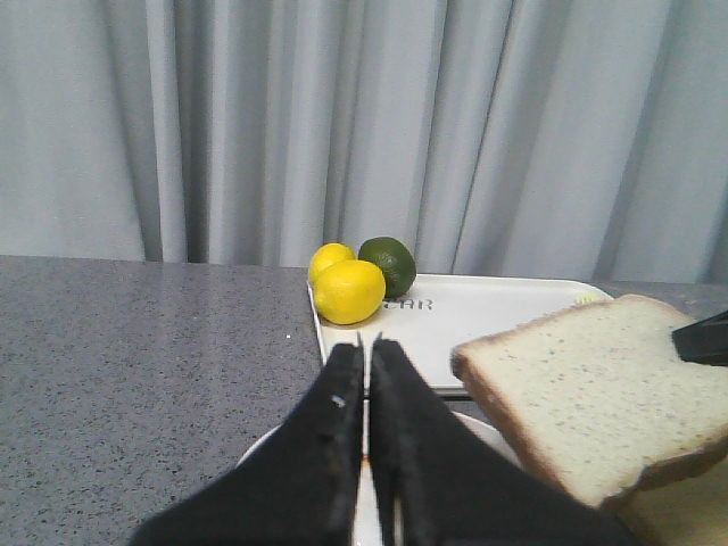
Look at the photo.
### What's the z-distance of point column 695, row 449 from the camera? (in m)
about 0.248 m

### Who is nearer to the camera, point column 493, row 115 or point column 299, row 469?
point column 299, row 469

### depth from camera for point column 522, row 203
(in m)
about 0.813 m

### Please estimate how far point column 695, row 449 lies from point column 588, row 139. (in m)
about 0.600 m

### what depth is point column 11, row 146 at
(in m)
about 0.659 m

### Tell me the distance between the camera and point column 588, row 139. (in m)
about 0.774 m

